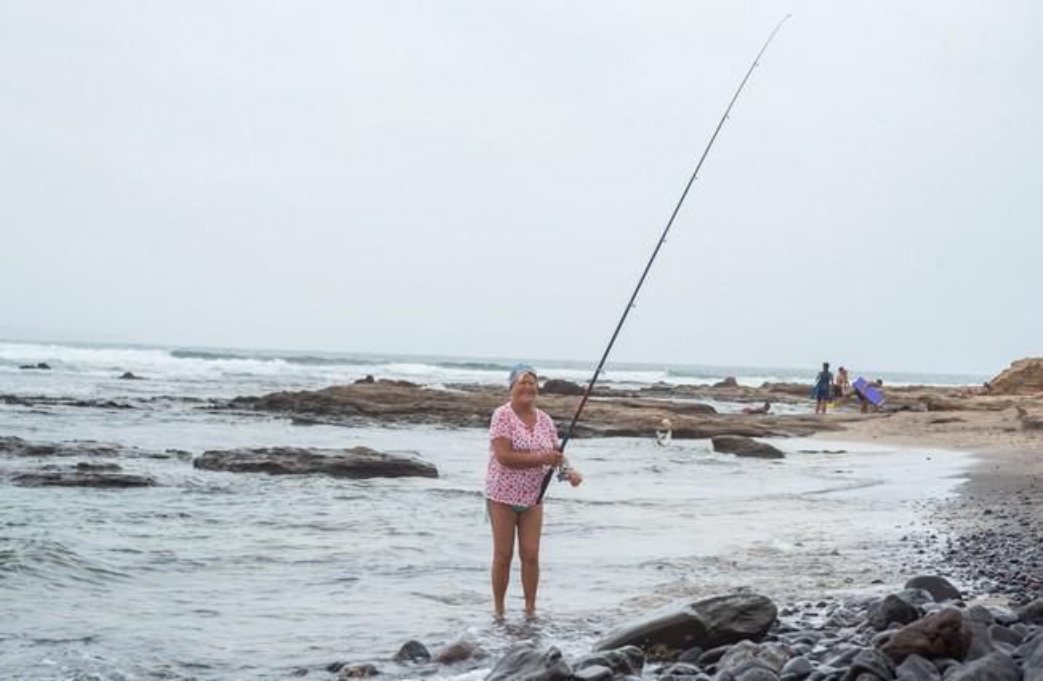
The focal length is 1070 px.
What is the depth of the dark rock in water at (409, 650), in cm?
602.5
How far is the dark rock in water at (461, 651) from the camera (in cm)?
599.6
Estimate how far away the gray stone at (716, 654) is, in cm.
562.1
